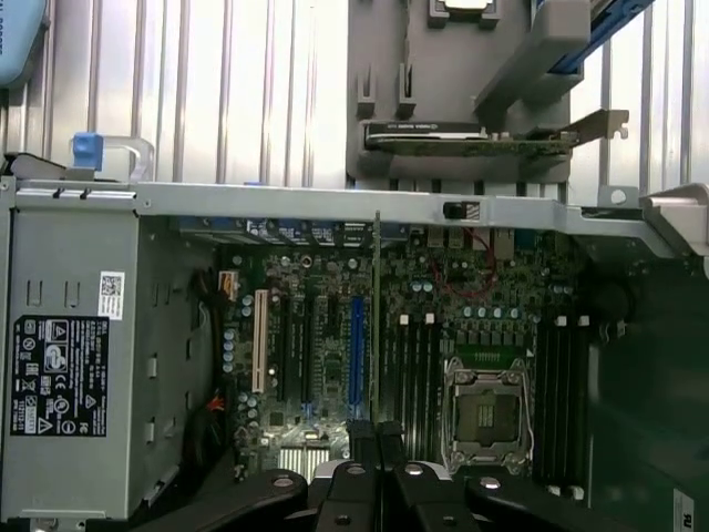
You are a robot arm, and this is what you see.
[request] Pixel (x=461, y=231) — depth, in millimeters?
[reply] I'd estimate 364 mm.
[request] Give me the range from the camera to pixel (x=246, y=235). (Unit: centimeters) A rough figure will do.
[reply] Looks like 30 cm.
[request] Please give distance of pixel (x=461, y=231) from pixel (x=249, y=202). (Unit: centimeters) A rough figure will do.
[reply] About 20 cm.
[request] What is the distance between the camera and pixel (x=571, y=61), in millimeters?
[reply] The depth is 350 mm.
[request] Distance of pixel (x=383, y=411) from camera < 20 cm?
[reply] Nope.
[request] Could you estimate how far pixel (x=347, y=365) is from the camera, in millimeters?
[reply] The camera is 379 mm from pixel (x=347, y=365).
